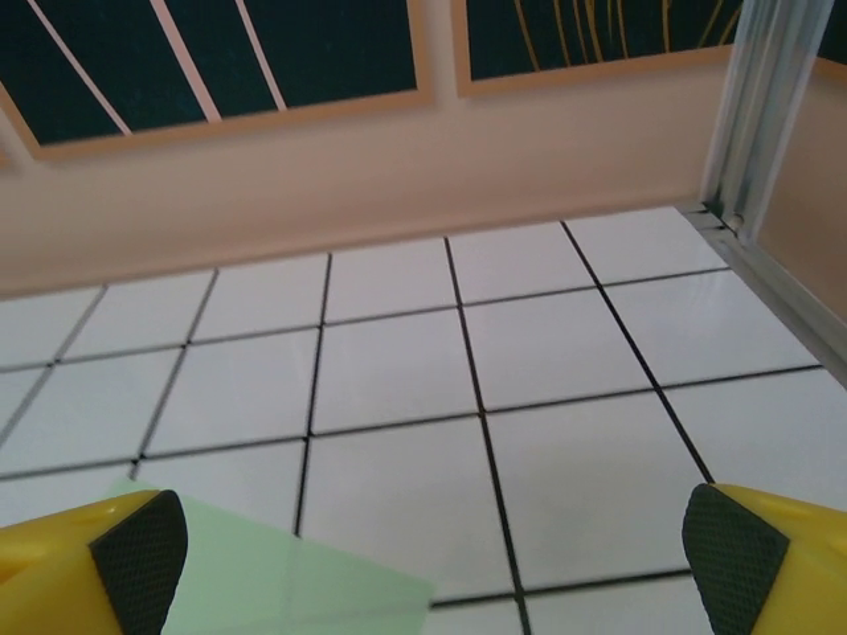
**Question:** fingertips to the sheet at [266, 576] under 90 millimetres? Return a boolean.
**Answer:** False

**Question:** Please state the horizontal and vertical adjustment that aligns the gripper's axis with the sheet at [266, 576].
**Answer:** Left by 75 millimetres / down by 139 millimetres

